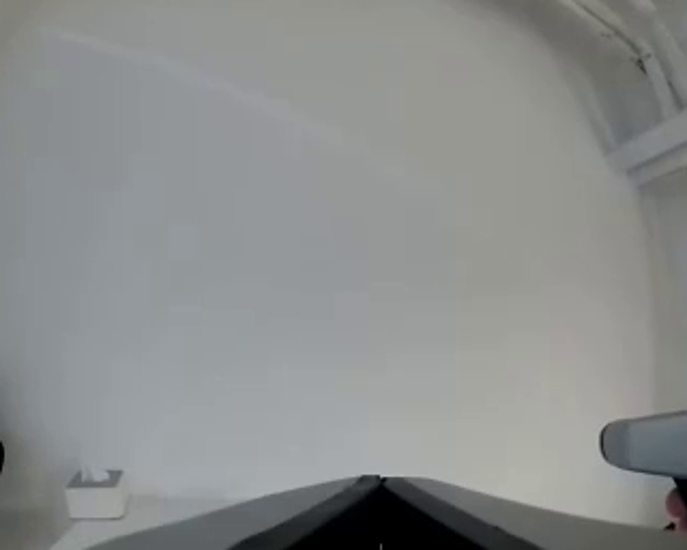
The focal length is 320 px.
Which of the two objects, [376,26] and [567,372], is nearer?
[567,372]

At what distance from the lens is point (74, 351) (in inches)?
25.02

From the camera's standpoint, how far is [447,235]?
92.0 cm

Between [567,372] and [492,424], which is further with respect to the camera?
[567,372]

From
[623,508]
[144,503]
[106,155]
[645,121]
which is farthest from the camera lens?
[645,121]

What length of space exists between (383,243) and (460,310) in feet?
0.946

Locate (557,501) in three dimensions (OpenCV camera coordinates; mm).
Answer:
(730, 761, 803)

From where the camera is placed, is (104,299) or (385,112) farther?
(385,112)

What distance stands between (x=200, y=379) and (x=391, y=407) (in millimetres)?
470

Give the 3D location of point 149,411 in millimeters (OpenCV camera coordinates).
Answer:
(-451, 297, 645)

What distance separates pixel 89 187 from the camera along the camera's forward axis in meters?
0.729

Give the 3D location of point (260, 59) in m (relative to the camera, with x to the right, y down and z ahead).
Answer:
(-0.259, -0.670, 0.924)

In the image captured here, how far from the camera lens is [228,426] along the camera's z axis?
676 mm

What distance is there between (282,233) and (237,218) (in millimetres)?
118

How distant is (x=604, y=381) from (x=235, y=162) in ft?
4.726

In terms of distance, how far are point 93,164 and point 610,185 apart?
1920 millimetres

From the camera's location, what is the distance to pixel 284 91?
911 mm

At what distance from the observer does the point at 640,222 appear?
122.4 cm

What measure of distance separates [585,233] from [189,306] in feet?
4.488

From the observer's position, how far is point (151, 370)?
2.193ft

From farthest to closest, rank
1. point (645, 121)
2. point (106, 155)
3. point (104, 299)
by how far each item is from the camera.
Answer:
point (645, 121) → point (106, 155) → point (104, 299)

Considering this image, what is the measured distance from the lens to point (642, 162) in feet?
3.827

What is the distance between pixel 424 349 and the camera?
82.2cm
